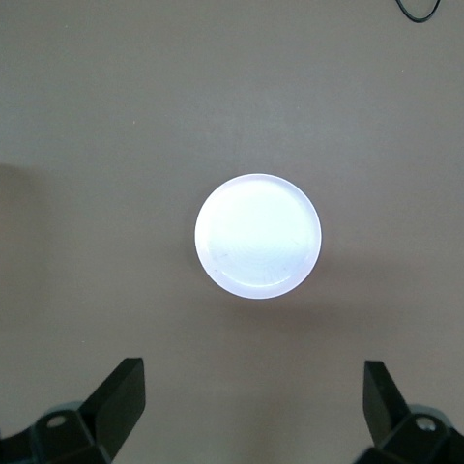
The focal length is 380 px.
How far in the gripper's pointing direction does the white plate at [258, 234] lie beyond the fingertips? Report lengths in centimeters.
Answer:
40.5 cm or so.
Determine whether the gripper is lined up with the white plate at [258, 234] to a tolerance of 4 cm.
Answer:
yep
